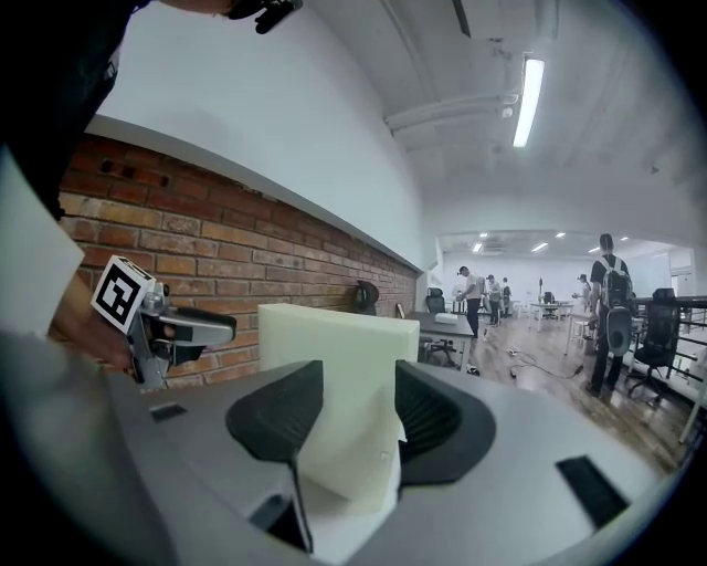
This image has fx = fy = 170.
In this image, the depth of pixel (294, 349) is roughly 8.1 in.
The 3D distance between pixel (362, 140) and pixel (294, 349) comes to 50.2 in.
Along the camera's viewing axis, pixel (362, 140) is 36.9 in out.
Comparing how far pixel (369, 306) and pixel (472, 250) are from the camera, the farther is pixel (472, 250).
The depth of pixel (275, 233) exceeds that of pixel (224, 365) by 6.9 in.
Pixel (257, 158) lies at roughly 15.6 in from the camera.
